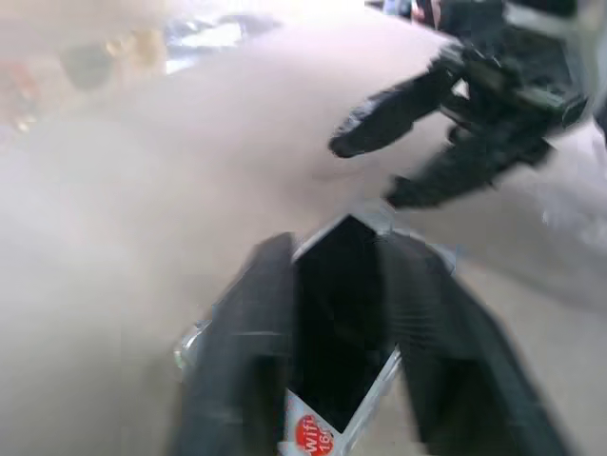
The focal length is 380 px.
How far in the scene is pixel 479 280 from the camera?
0.174 m

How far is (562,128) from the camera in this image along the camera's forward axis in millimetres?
159

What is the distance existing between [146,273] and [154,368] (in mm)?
38

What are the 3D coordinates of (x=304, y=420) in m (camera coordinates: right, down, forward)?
(0.000, 0.057, 0.110)

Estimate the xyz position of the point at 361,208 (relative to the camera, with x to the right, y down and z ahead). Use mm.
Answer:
(30, -10, 194)

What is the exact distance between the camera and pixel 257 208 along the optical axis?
0.179 metres

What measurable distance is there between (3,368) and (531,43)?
0.222 m

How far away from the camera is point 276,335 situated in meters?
0.063

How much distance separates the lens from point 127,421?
0.102 metres

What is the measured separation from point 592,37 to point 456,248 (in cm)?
10.2

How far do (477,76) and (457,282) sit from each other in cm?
13.8

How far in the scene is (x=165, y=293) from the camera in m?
0.134

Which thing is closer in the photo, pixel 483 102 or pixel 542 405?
pixel 542 405

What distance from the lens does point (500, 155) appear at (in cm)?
15.5

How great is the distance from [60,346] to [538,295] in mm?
194

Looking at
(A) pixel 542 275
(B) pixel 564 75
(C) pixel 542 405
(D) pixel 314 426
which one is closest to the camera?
(C) pixel 542 405

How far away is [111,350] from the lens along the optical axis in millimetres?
115

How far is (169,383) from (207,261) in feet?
0.165

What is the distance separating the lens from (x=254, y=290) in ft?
0.234

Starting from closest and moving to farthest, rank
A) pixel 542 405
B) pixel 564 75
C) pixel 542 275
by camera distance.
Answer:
pixel 542 405
pixel 564 75
pixel 542 275

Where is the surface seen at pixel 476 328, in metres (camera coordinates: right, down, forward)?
(0.030, 0.017, 0.064)

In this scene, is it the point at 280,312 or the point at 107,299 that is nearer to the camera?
the point at 280,312

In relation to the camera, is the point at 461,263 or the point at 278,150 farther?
the point at 278,150
